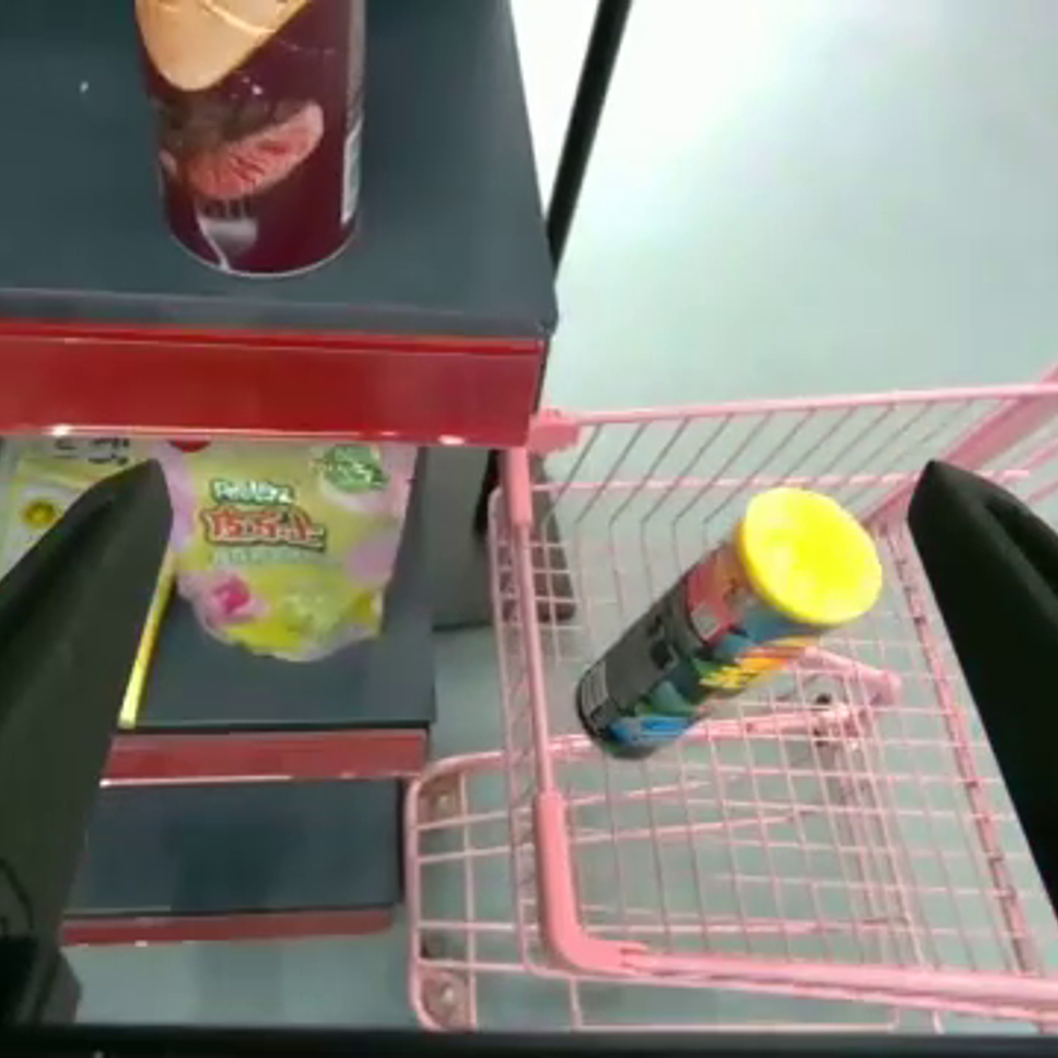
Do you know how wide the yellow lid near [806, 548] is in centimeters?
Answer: 6.8 centimeters
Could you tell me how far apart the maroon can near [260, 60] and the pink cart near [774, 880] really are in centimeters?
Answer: 111.1 centimeters
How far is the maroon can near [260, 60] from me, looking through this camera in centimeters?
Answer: 24.8 centimeters
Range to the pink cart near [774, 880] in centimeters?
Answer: 113.5 centimeters
